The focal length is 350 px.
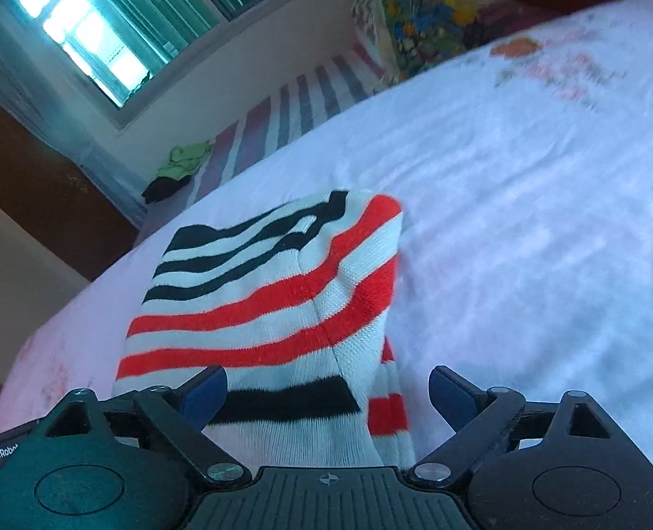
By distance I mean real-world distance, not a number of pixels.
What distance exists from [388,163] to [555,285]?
0.171 meters

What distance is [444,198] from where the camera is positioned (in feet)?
0.723

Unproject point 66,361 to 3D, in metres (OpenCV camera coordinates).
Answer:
(-0.428, 0.153, 0.446)

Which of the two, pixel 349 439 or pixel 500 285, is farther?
pixel 500 285

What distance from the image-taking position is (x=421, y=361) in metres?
0.165

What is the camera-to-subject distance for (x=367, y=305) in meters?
0.160

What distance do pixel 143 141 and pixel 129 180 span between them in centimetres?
24.6

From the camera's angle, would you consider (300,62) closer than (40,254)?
Yes

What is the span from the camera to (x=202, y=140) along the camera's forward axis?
1718 mm

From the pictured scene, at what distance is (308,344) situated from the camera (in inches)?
6.30

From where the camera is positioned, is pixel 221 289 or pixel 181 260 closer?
pixel 221 289

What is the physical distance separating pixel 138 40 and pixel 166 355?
6.822 feet

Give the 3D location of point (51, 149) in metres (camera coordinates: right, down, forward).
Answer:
(-1.668, -0.733, 1.569)

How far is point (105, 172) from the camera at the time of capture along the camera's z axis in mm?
1648

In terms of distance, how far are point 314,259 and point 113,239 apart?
2352 millimetres

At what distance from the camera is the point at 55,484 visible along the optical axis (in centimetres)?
3.9

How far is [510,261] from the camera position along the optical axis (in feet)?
0.554
